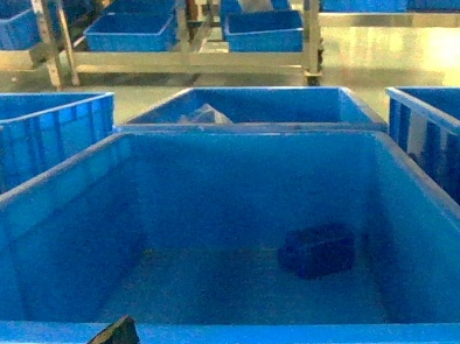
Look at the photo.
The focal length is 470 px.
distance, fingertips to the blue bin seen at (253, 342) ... 3 inches.
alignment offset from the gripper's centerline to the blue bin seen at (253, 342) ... 1 inch left, 2 inches down.
